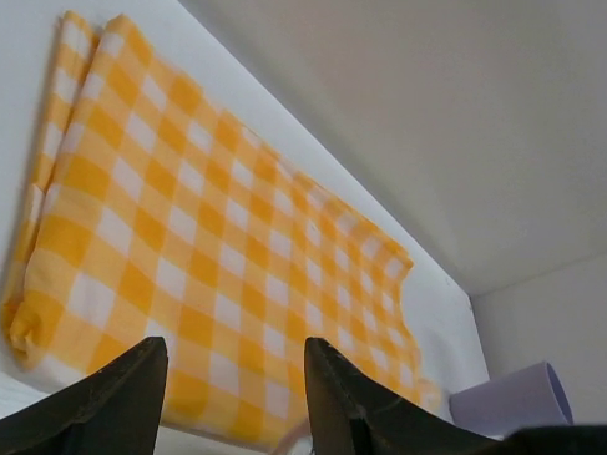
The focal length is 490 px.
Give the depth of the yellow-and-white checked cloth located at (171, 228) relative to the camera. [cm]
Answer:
It's roughly 34.2 cm from the lens.
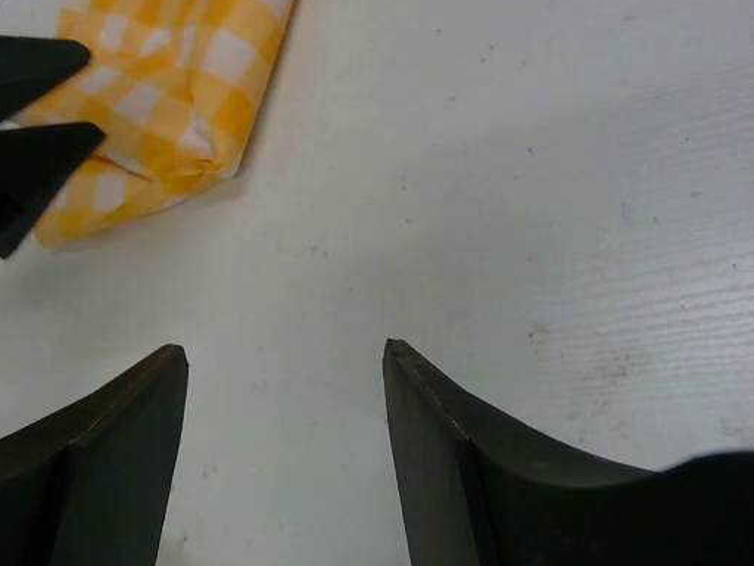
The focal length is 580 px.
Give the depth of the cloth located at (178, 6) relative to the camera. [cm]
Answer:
It's roughly 38.6 cm from the lens.
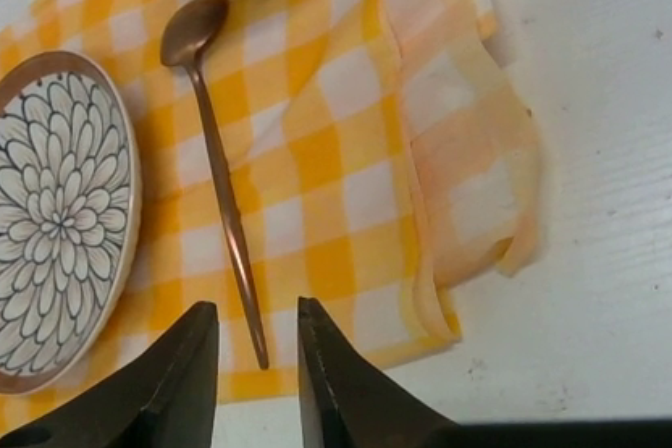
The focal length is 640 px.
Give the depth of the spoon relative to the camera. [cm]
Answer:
It's roughly 34.3 cm from the lens.
